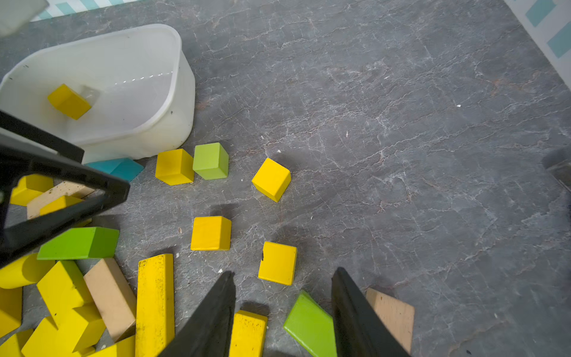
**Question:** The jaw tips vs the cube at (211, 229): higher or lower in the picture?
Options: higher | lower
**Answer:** lower

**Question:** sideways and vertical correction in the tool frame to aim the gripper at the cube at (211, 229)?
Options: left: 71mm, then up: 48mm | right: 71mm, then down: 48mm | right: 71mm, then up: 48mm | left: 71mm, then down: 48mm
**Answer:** left: 71mm, then down: 48mm

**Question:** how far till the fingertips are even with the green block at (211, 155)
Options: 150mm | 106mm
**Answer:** 150mm

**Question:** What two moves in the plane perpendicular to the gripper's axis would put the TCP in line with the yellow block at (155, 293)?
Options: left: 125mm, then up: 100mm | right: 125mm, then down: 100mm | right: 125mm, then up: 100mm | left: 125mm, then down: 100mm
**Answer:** left: 125mm, then down: 100mm

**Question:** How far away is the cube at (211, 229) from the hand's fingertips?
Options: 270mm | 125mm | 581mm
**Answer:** 125mm

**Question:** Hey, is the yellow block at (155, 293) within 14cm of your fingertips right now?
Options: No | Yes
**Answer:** No

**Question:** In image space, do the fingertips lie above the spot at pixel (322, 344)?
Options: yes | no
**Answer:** yes

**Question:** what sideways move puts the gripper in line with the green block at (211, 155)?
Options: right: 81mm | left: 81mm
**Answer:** left: 81mm

